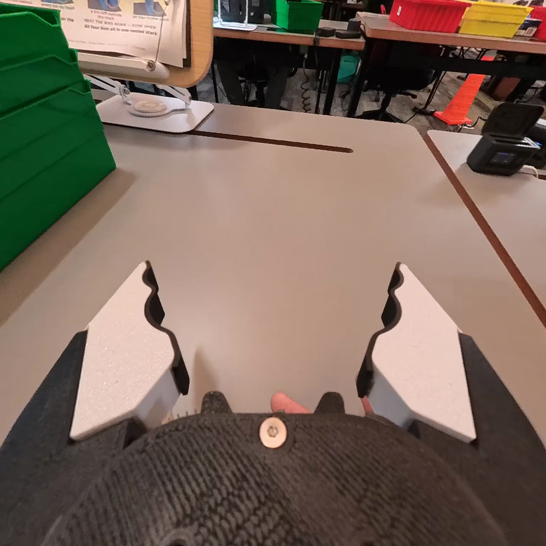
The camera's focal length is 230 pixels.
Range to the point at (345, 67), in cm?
301 cm
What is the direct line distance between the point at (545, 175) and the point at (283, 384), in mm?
608 mm
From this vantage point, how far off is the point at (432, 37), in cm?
111 cm
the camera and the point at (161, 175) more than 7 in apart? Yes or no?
yes
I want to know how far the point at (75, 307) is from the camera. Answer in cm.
20 cm
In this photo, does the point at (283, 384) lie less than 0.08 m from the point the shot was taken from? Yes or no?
no
